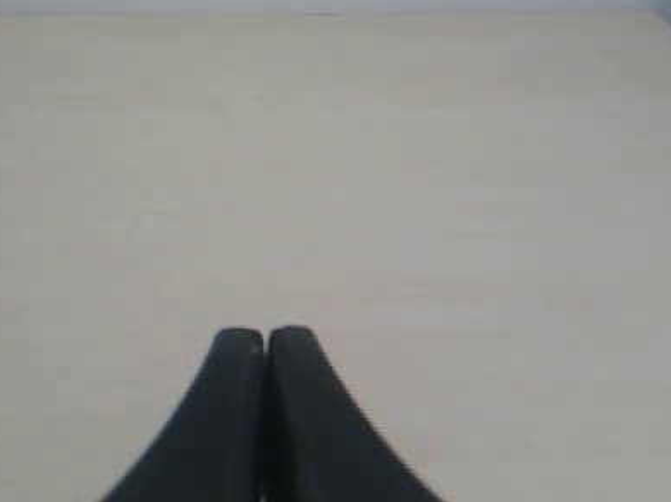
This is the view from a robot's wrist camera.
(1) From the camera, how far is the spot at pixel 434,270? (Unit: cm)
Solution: 43.0 cm
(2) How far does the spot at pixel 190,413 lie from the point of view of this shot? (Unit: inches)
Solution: 3.7 in
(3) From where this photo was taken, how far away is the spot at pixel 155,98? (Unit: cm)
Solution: 53.3 cm
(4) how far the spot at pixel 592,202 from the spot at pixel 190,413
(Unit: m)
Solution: 0.433 m
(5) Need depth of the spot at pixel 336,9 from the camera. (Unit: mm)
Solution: 663 mm
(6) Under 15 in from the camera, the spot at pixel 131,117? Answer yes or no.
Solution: no
